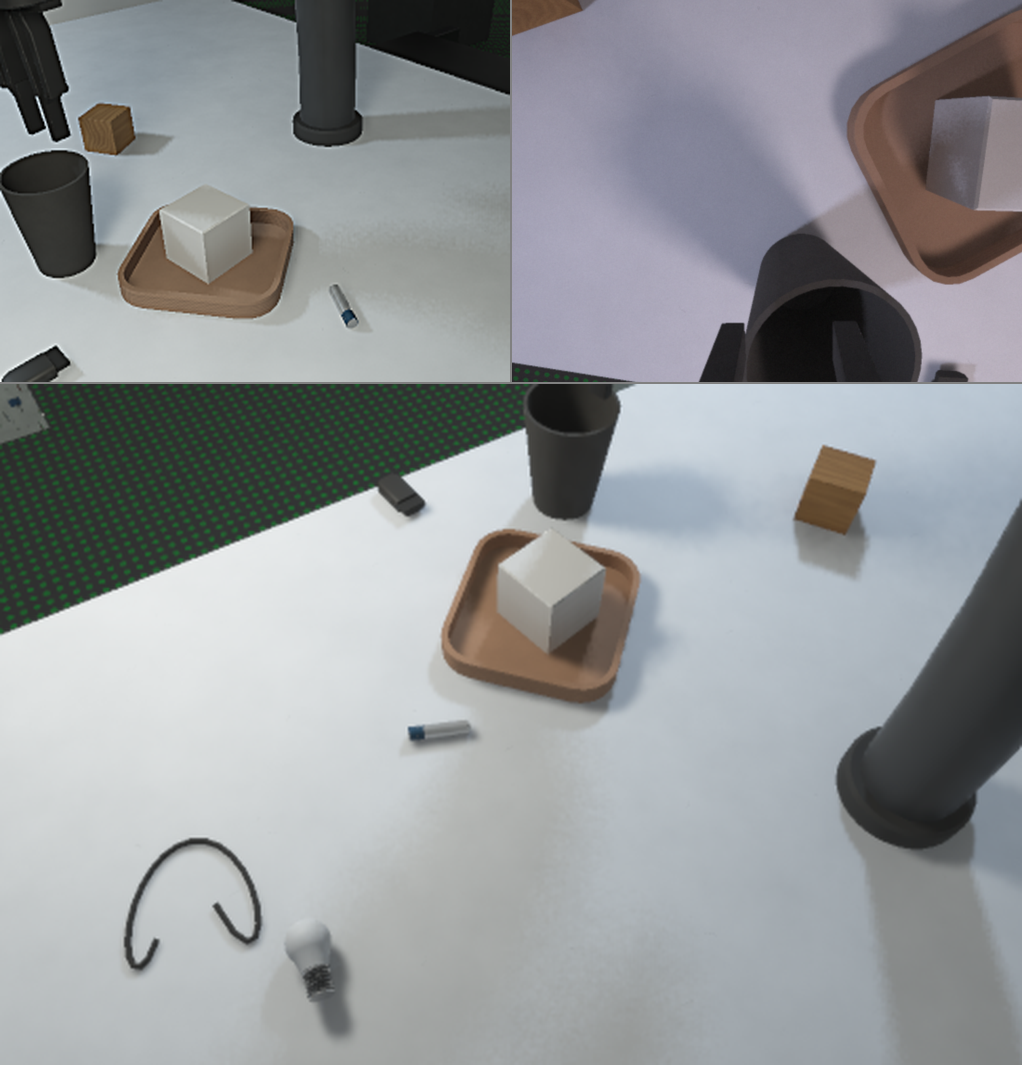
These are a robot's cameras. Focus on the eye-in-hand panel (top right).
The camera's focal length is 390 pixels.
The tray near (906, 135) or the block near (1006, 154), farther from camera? The tray
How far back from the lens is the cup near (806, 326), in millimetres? 245 millimetres
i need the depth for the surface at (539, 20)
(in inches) 8.5 inches
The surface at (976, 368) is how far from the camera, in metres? 0.284 metres
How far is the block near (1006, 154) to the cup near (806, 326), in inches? 6.0 inches
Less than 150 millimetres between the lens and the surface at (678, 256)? No
